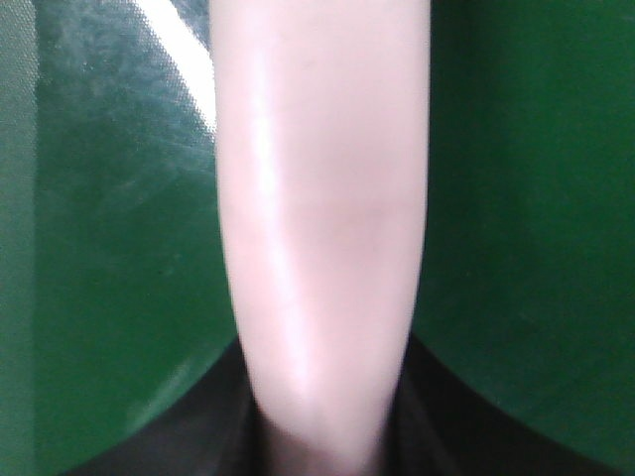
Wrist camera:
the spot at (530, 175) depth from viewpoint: 0.175 metres.
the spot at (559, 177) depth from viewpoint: 0.175 metres.
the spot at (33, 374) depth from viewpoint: 0.214 metres.
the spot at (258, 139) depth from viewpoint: 0.085 metres.
